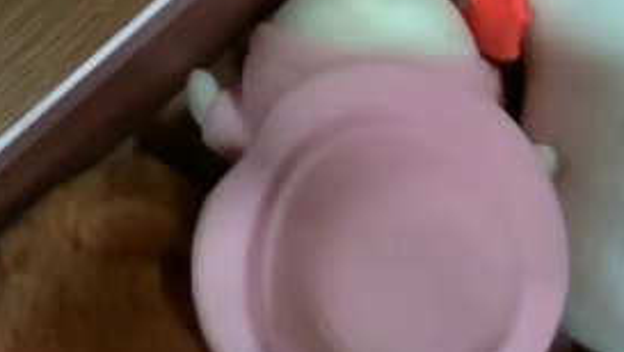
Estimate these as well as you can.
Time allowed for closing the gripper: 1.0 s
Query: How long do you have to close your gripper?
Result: 1.0 s
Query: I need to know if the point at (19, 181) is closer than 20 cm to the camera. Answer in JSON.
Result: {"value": true}
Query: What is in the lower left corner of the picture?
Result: It is something brown and furry, like a soft toy.
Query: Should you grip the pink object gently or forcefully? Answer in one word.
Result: Gently
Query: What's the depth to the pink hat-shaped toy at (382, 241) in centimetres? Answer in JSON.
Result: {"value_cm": 13}
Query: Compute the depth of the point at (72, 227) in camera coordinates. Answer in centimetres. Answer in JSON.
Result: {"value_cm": 14}
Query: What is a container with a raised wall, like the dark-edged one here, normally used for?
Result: Holding or storing things
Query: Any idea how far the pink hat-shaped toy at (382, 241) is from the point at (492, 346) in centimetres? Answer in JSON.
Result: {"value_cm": 3}
